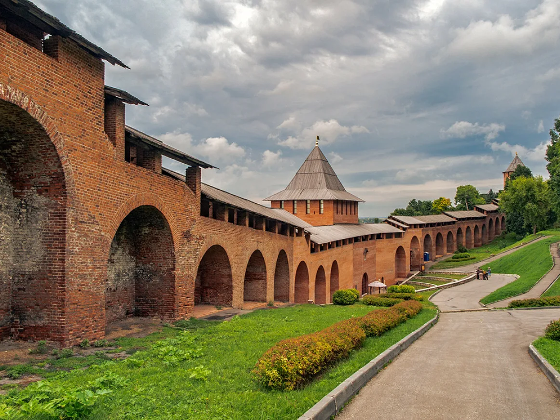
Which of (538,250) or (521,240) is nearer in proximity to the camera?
(538,250)

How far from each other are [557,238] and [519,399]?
4234cm

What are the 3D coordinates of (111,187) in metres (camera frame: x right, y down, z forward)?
(-3.98, -0.54, 9.78)

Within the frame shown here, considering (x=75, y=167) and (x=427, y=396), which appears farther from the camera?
(x=75, y=167)

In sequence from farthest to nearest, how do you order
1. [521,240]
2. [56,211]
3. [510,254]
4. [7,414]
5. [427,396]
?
[521,240] → [510,254] → [56,211] → [427,396] → [7,414]

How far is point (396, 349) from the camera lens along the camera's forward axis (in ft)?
28.7

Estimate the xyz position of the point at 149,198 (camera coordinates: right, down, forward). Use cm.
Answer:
(-353, -31, 1124)

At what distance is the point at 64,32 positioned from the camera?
8270 mm

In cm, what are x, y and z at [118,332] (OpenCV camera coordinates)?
(-409, 309, 1046)

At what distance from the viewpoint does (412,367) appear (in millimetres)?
7620

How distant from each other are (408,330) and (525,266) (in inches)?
1079

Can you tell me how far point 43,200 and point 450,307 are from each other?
20636 mm

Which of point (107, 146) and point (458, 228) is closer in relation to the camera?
point (107, 146)

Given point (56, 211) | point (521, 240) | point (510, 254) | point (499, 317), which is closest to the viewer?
point (56, 211)

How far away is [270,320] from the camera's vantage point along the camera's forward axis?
489 inches

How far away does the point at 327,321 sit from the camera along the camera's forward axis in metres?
11.8

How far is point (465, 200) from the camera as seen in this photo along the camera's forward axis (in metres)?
79.4

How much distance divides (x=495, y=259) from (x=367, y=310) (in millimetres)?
34364

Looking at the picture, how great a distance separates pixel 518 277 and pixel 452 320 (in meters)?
20.2

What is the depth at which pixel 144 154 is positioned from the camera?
11.7m

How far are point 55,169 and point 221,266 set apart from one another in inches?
326

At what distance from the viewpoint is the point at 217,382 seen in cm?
608

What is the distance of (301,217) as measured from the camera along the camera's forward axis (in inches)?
1353
